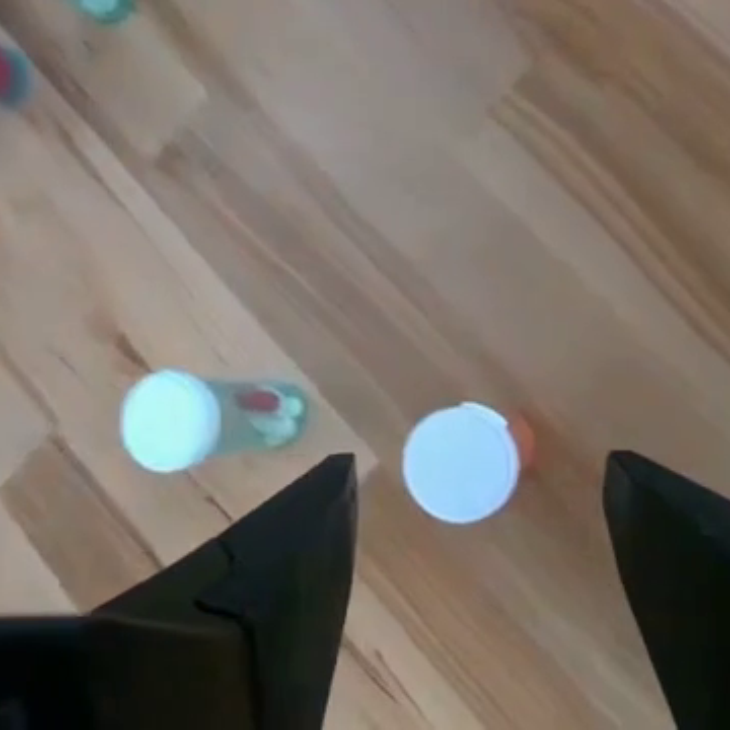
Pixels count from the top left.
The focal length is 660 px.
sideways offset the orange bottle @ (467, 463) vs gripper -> Left 0.2 cm
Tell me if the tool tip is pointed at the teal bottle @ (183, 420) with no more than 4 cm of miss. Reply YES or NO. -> NO
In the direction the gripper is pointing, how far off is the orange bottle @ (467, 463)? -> 3.4 cm
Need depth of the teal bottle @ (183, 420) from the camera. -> 17.1 cm
